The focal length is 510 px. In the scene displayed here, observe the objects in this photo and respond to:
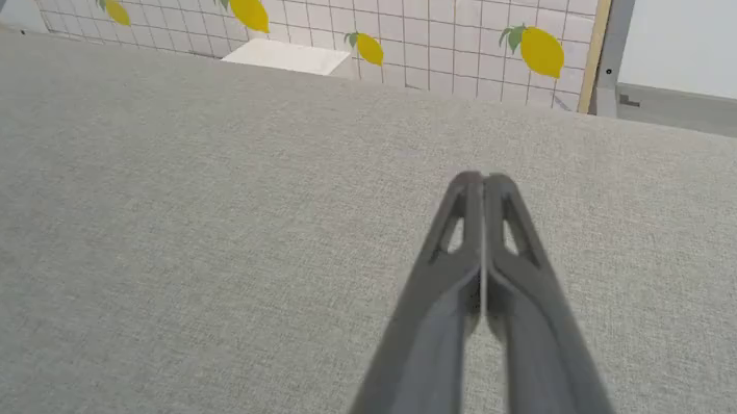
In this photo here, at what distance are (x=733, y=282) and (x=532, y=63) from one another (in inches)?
27.27

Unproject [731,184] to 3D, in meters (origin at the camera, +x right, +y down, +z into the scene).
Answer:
(0.262, -0.013, 0.333)

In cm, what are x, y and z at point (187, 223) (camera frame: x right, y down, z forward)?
(-10.4, 0.8, 33.0)

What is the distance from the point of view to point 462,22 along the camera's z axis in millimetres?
884

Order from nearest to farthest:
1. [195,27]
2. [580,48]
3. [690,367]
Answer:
[690,367] < [580,48] < [195,27]

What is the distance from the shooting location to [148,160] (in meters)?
0.381

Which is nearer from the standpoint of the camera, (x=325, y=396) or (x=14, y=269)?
(x=325, y=396)

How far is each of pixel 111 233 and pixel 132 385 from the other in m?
0.103

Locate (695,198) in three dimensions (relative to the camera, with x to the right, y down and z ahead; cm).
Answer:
(22.5, -0.4, 32.2)

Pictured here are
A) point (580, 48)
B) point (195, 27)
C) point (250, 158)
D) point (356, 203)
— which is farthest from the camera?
point (195, 27)

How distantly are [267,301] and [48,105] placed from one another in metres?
0.295

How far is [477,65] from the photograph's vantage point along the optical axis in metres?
0.929

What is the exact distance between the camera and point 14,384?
26.6 cm

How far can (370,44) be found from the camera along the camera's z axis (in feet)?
3.258

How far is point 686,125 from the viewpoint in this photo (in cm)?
100.4

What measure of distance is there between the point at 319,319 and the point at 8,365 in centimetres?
14.1

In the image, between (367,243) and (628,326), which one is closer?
(628,326)

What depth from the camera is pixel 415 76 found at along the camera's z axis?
998 millimetres

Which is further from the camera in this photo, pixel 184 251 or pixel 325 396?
pixel 184 251

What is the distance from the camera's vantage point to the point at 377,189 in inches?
13.48

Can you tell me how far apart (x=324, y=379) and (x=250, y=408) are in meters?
0.032

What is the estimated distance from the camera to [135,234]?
327mm

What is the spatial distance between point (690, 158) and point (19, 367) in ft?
1.406
